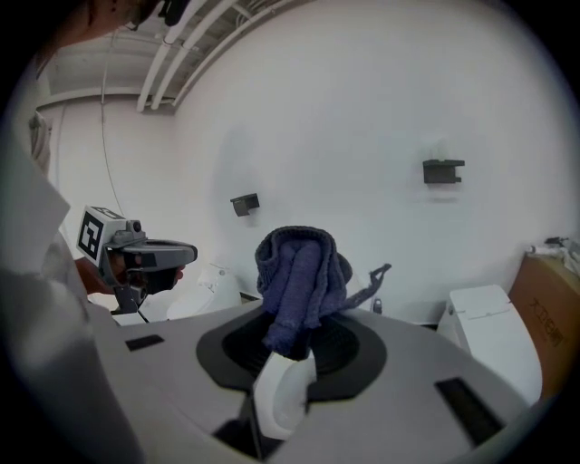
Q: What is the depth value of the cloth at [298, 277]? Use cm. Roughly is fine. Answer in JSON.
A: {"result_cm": 9}
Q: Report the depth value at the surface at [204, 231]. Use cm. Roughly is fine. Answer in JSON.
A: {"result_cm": 143}
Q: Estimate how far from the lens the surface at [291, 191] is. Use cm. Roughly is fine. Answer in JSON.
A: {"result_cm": 80}
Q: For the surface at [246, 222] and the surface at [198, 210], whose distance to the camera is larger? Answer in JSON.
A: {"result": "surface at [198, 210]"}
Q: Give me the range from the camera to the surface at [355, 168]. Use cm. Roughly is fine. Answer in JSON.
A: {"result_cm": 60}
